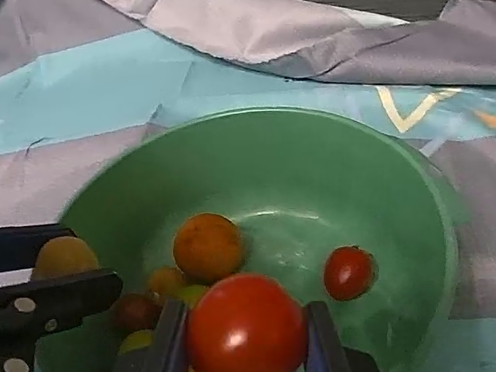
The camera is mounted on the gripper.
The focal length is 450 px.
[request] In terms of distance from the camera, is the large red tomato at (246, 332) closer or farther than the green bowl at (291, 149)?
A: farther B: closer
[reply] B
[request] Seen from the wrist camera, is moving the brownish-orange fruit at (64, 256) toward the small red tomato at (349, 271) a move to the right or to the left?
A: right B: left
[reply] A
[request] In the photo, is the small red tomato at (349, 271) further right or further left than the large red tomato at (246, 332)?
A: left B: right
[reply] B
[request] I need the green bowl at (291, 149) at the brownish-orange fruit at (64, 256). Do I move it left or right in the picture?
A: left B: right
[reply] A
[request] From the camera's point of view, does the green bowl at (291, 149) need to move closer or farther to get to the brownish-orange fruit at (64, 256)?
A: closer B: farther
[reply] A
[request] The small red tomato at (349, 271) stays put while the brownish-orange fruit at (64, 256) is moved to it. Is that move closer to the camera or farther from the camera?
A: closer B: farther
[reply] B
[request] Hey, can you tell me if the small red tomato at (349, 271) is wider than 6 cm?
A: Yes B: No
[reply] B
